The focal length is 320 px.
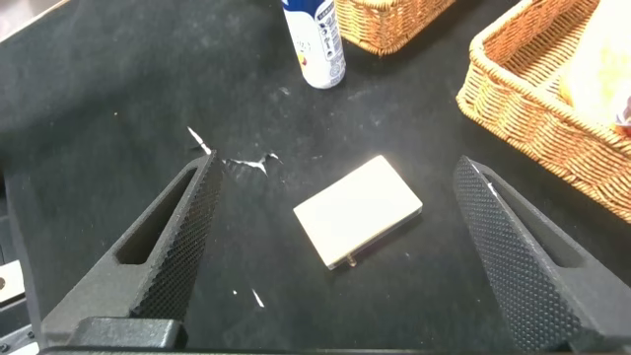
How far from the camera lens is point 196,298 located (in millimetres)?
295

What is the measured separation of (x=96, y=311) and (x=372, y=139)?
0.291 m

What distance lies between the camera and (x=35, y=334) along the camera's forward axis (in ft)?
1.039

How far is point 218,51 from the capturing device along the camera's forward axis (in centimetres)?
44.7

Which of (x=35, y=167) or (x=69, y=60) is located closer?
(x=35, y=167)

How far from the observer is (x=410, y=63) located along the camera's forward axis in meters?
0.364

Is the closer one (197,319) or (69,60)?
(197,319)

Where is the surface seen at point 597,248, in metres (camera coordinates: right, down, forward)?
(0.217, 0.052, 0.242)

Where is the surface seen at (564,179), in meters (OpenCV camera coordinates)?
(0.214, 0.000, 0.270)

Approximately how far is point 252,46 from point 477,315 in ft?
1.320

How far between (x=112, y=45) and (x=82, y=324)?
1.881 feet

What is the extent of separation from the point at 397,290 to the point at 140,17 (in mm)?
573

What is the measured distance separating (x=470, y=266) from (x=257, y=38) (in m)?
0.382

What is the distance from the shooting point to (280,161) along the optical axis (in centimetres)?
34.3

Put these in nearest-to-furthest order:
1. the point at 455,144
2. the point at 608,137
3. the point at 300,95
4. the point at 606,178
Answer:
1. the point at 608,137
2. the point at 606,178
3. the point at 455,144
4. the point at 300,95

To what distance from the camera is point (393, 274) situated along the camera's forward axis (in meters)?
0.266

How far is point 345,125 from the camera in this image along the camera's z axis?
0.345m

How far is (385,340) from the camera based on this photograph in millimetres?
245

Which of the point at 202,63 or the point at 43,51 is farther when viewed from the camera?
the point at 43,51

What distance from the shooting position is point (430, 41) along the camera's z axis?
14.66 inches

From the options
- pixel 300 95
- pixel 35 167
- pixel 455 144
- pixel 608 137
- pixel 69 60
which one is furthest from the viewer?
pixel 69 60

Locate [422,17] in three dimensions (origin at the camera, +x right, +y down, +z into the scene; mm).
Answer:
(126, -188, 368)

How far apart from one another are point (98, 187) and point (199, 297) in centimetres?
20.3
